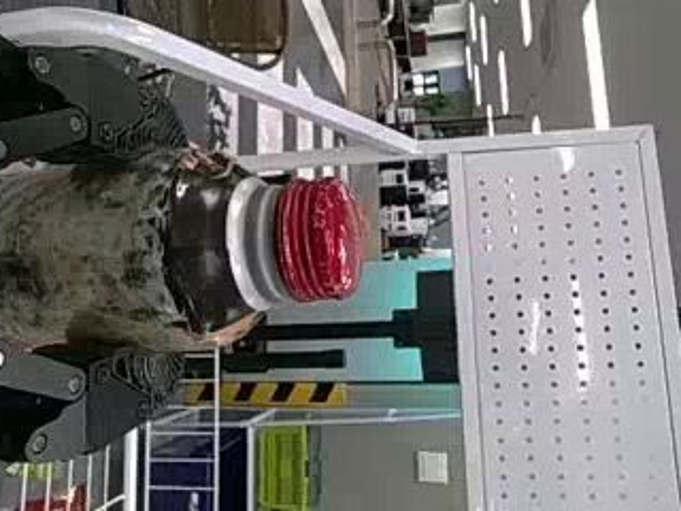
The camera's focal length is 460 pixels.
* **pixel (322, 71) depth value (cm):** 542
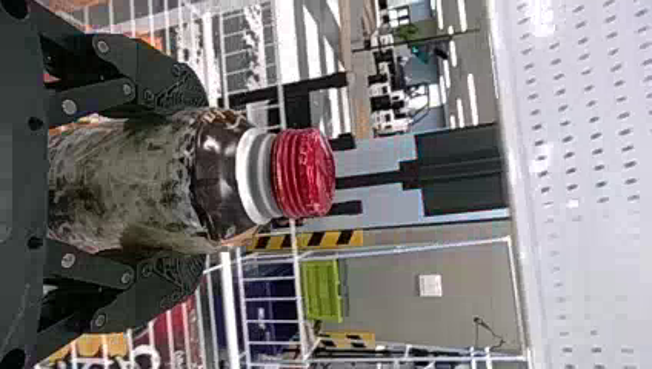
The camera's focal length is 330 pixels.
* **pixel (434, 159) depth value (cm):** 123
